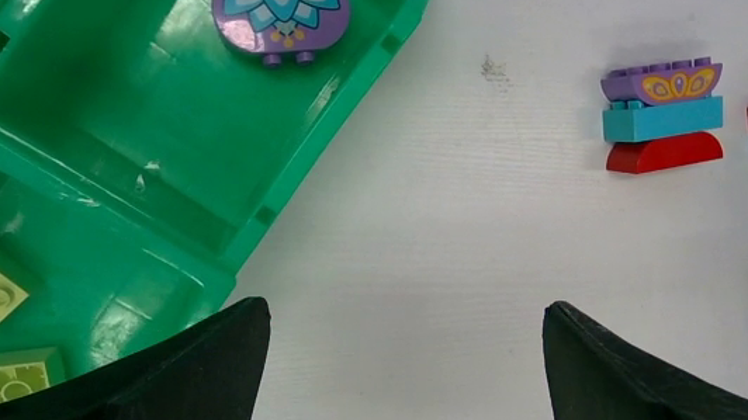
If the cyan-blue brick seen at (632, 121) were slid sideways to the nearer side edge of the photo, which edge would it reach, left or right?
Right.
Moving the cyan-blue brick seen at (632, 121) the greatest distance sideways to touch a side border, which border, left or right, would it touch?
Left.
